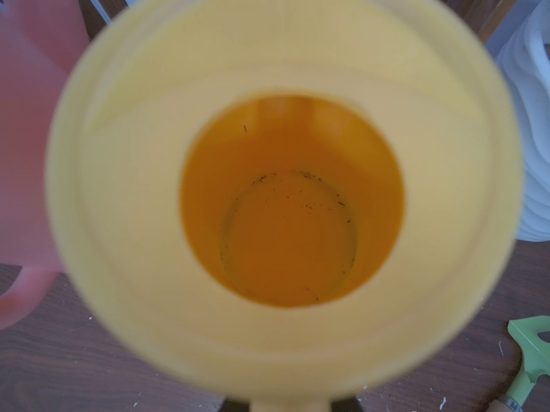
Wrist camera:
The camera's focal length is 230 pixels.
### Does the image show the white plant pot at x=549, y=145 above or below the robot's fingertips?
Above

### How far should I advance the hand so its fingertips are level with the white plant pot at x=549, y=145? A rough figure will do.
Approximately 12 centimeters

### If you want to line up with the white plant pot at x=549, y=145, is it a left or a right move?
Right

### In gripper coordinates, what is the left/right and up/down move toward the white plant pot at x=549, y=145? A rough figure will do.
Right by 20 centimeters / up by 5 centimeters

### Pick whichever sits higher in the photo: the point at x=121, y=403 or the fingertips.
The fingertips

